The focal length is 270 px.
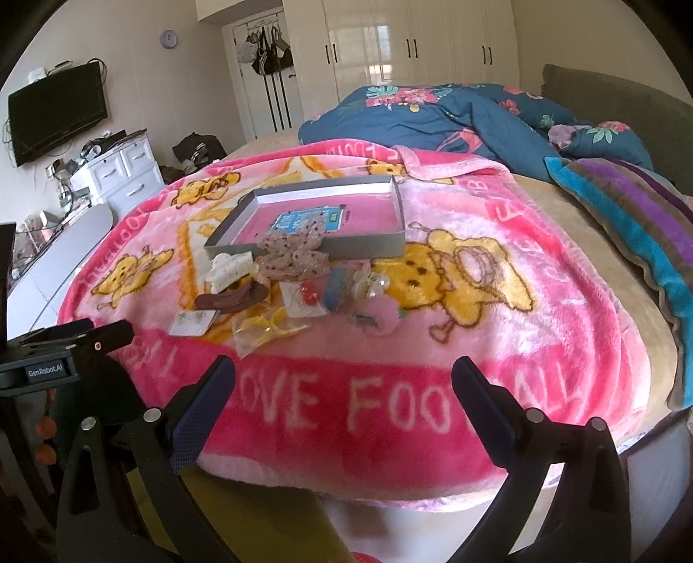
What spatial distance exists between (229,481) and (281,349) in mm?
190

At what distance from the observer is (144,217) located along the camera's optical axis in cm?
57.6

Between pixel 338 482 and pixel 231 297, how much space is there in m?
0.242

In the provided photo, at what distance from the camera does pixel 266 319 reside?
0.277m

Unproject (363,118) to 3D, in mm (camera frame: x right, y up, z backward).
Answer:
(55, 478, -654)

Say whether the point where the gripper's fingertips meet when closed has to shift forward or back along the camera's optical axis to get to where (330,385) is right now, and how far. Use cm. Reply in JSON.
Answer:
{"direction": "forward", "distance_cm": 9.6}

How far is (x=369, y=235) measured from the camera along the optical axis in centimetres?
33.7

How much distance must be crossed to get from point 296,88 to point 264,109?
52.1cm

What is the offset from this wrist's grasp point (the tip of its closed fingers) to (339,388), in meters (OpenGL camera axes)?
(-0.005, -0.055, -0.093)

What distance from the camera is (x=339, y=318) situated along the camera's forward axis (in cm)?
28.0

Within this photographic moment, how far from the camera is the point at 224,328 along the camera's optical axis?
289 millimetres

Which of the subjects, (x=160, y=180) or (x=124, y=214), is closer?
(x=124, y=214)

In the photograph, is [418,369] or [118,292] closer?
[418,369]

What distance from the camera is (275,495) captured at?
0.246 metres

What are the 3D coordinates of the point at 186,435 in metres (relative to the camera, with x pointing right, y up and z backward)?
(-0.049, -0.047, -0.063)

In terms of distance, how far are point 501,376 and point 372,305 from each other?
0.143 metres

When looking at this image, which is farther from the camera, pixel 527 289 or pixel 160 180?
pixel 160 180

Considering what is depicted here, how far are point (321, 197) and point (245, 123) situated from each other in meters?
3.391

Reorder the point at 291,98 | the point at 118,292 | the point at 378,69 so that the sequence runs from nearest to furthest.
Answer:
the point at 118,292, the point at 378,69, the point at 291,98

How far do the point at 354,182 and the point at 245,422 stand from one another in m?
0.465

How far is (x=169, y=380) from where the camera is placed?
0.237 meters

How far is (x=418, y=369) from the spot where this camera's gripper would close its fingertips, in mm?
123

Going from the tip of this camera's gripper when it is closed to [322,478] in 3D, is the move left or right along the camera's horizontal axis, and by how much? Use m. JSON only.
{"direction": "left", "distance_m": 0.021}

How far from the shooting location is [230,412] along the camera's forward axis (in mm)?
222

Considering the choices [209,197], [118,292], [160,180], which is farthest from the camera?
[160,180]

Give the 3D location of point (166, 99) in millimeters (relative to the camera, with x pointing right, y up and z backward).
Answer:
(-1609, 1672, -1540)

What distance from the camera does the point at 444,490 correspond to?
174 millimetres
